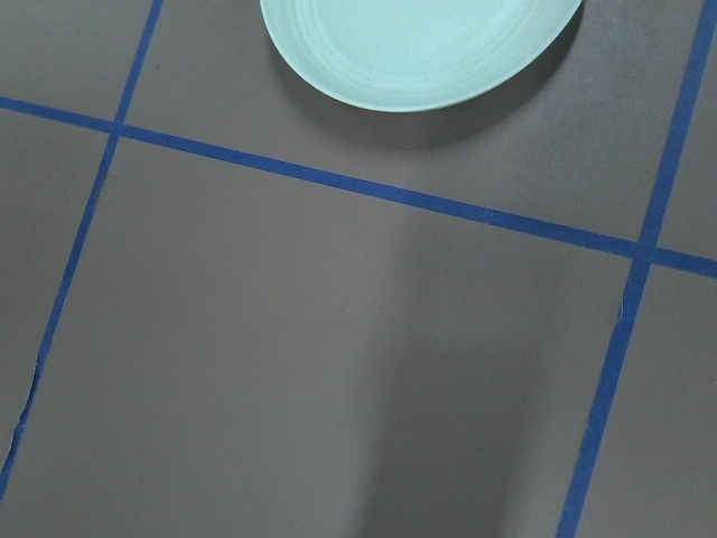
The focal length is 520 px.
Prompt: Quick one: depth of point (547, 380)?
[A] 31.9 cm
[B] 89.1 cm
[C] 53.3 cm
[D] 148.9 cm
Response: [A] 31.9 cm

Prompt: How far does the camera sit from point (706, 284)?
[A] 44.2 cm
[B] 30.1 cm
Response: [B] 30.1 cm

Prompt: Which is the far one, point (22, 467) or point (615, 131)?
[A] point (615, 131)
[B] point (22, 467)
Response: [B] point (22, 467)

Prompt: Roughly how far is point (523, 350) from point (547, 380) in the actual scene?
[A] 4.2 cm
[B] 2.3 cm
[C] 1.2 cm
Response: [B] 2.3 cm

